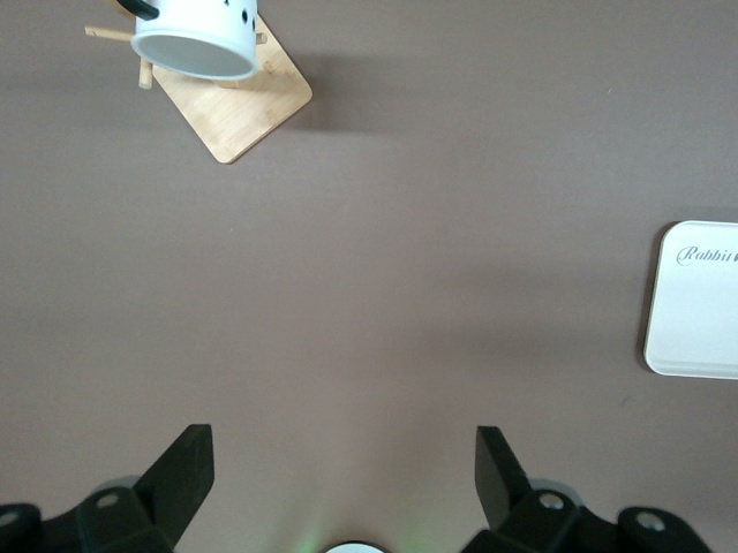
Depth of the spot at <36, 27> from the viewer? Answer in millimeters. 595
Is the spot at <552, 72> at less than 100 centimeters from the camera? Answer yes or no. Yes
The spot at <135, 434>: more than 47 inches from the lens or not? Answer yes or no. No
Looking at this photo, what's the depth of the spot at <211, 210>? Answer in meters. 0.627
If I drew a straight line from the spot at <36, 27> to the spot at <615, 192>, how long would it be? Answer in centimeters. 81.1
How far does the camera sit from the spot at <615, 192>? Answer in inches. 23.9
